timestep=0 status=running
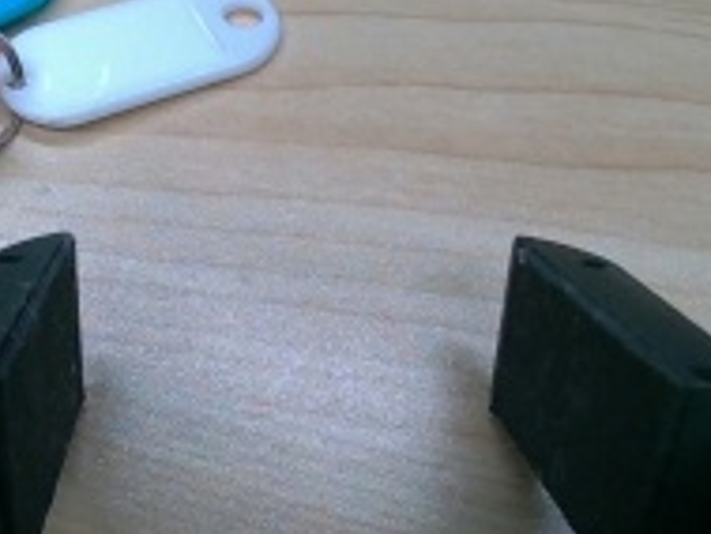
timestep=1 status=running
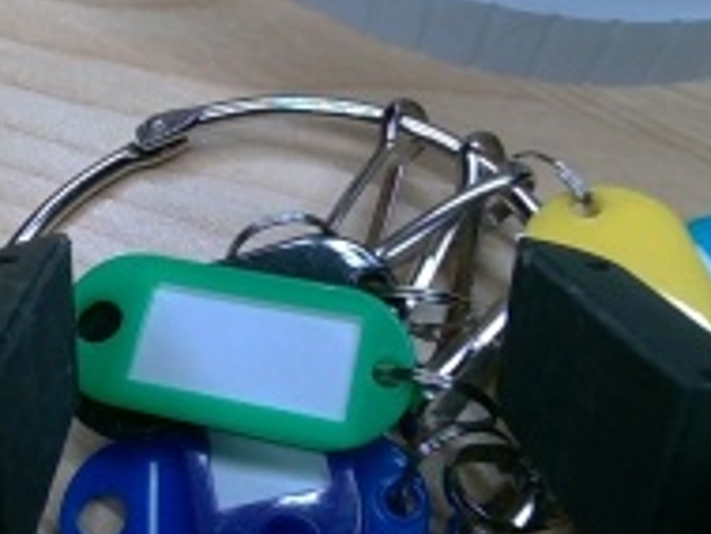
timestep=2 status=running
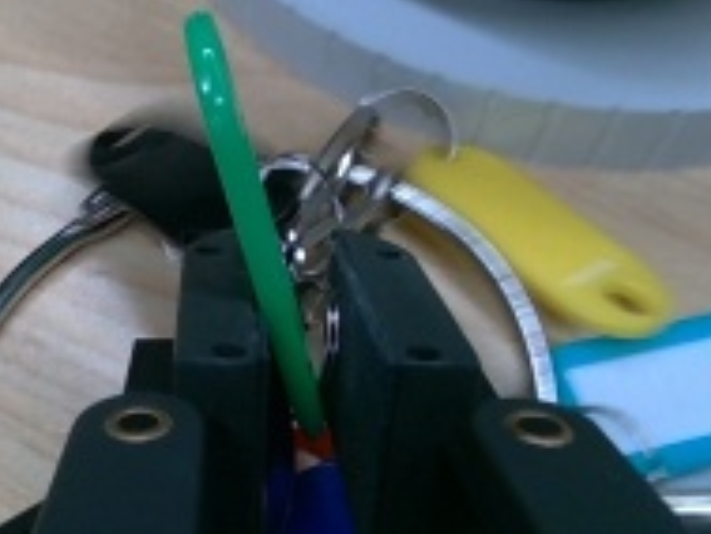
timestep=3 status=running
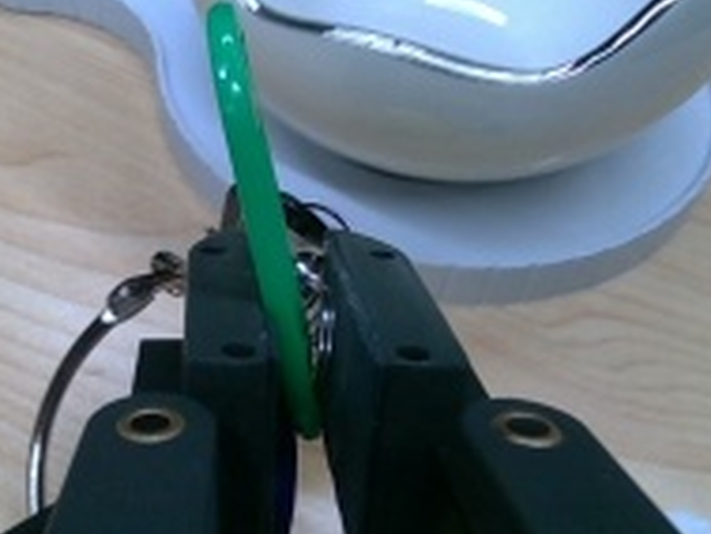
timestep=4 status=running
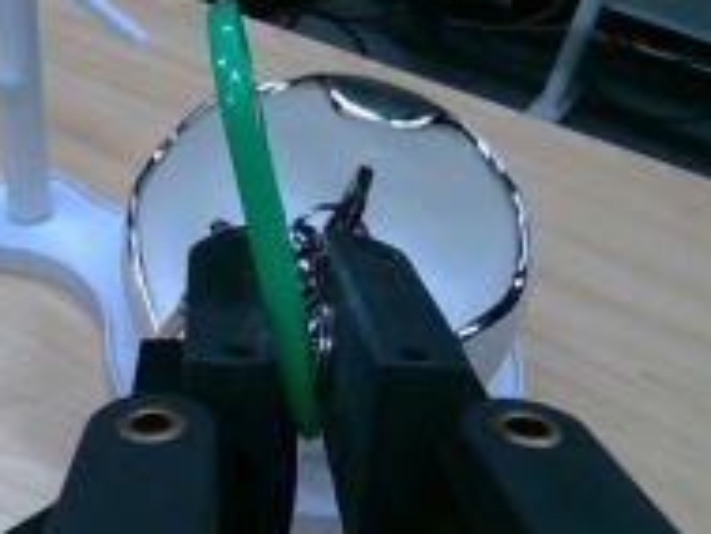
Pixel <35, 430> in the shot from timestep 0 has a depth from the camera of 0.072 meters.
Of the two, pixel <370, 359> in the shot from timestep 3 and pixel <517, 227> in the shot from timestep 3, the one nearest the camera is pixel <370, 359> in the shot from timestep 3.
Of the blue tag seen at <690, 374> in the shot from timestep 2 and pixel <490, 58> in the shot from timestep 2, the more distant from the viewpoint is pixel <490, 58> in the shot from timestep 2.
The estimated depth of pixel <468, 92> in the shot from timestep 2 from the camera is 0.146 meters.
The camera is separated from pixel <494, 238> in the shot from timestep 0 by 0.125 meters.
